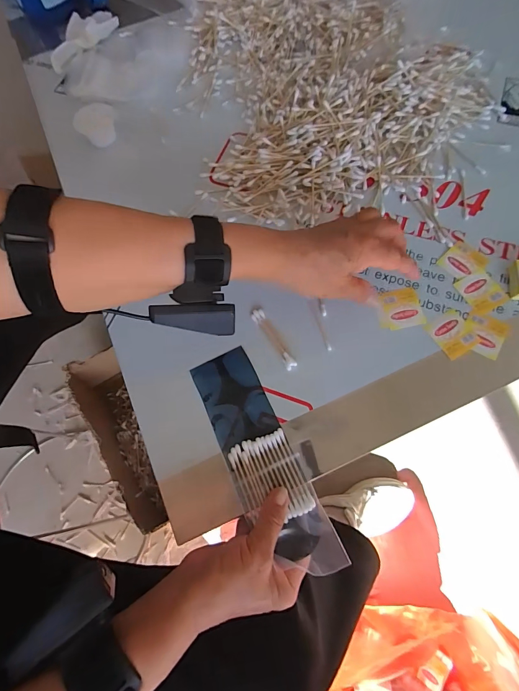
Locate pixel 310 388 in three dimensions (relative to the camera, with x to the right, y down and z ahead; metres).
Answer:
(0.050, 0.043, 0.348)

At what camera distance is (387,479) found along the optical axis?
0.714 meters

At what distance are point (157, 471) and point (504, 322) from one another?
14.80 inches

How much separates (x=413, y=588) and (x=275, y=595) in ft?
1.813

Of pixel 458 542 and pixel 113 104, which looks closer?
pixel 113 104

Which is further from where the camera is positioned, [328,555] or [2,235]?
[328,555]

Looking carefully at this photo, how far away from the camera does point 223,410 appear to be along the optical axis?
0.347 metres

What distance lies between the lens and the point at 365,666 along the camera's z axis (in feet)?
1.706

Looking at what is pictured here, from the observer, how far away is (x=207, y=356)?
366 millimetres

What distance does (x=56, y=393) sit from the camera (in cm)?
82.5

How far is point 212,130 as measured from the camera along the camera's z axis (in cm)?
47.4

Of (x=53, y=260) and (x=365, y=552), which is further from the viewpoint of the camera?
(x=365, y=552)

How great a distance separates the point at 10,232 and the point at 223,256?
130 millimetres

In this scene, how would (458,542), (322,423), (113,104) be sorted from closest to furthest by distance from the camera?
(322,423), (113,104), (458,542)

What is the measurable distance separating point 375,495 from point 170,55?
812mm

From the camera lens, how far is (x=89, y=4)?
1.866 ft

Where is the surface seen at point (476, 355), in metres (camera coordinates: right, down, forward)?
(0.217, 0.010, 0.351)

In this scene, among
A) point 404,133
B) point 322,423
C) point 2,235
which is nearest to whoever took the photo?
point 2,235

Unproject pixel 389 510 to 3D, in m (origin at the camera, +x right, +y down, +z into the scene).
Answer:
(0.252, 0.320, 0.682)

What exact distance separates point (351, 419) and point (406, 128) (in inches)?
14.13

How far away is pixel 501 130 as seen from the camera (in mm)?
444

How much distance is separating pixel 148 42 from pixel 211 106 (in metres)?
0.172

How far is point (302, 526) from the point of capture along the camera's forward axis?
304 millimetres
